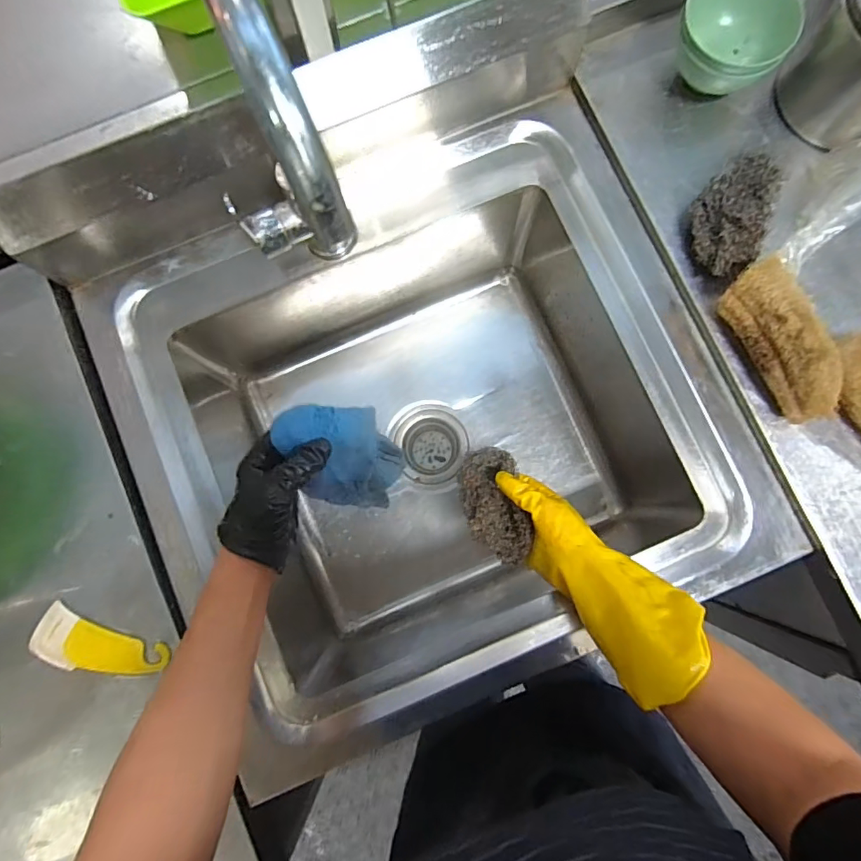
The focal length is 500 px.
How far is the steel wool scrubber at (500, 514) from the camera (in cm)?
53.1
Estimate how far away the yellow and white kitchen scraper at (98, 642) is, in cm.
47.3
